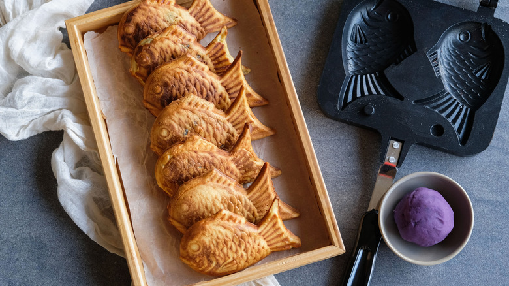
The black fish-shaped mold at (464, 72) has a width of 7.9 cm.
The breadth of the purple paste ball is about 6.4 cm.
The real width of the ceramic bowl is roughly 10.4 cm.
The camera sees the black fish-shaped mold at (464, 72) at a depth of 85.6 cm.
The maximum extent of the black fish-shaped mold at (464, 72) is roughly 14.5 cm.
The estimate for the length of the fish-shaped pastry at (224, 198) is 13.2 cm.
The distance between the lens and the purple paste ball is 77.1 cm.
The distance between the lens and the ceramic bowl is 79.6 cm.
